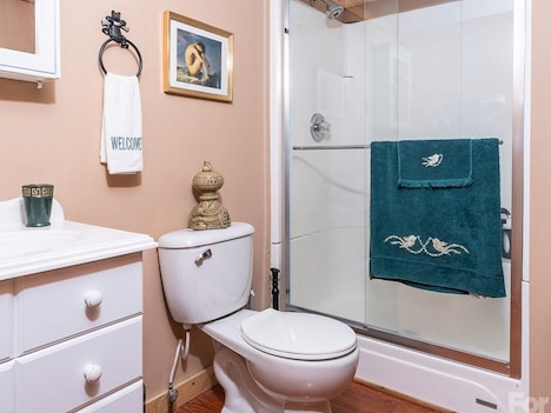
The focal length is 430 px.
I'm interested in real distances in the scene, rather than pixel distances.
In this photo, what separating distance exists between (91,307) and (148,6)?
3.92 ft

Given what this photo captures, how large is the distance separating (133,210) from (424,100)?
4.78 ft

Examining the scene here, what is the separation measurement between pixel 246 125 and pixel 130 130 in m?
0.77

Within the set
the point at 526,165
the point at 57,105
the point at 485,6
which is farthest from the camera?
the point at 485,6

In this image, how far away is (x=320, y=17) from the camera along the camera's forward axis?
237cm

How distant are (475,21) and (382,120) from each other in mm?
636

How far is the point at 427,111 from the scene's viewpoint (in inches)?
82.9

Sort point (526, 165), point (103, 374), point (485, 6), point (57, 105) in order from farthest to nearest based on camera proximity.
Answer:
point (485, 6)
point (526, 165)
point (57, 105)
point (103, 374)

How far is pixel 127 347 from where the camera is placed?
1079 millimetres

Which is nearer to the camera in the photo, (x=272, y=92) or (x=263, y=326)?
(x=263, y=326)

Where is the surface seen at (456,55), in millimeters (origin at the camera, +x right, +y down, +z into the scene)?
(882, -738, 2157)

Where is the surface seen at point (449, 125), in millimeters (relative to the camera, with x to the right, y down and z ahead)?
(816, -383, 2072)

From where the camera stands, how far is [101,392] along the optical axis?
1024 mm

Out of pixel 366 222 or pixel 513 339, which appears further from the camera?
pixel 366 222

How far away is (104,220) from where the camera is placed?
59.0 inches

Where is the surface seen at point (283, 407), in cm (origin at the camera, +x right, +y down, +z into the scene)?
(3, 76, 162)

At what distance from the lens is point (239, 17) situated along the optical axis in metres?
2.07

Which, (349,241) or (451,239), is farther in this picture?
(349,241)

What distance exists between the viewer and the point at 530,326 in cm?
160

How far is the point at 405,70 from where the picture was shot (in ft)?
7.09

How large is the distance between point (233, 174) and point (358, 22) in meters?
1.05

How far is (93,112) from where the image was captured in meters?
1.45

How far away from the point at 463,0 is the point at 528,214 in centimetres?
121
